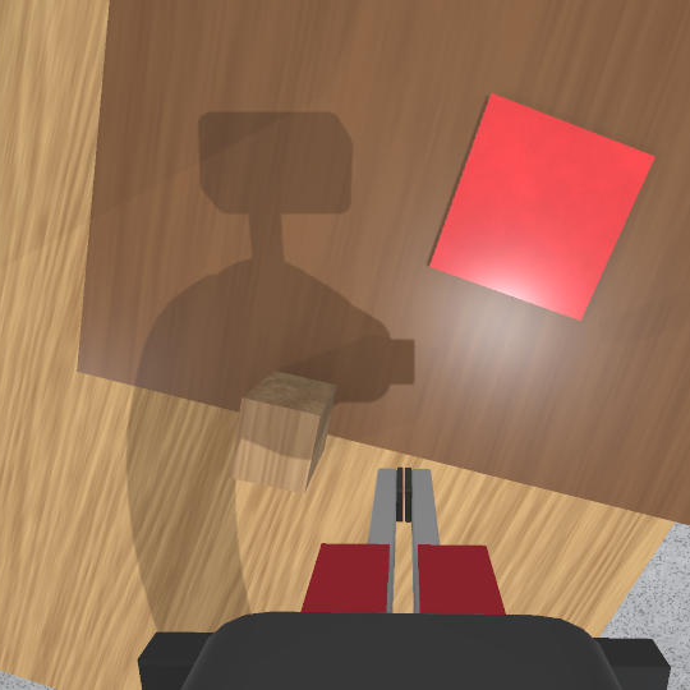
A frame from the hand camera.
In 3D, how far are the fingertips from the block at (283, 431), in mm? I'd put it at 68 millimeters.
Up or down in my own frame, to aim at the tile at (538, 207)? Up in the wrist-cam view.
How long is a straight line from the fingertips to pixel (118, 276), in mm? The fingertips are 189 millimeters from pixel (118, 276).
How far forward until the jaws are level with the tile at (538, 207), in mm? That'd be 76 millimeters.
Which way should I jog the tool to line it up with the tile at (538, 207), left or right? Right.
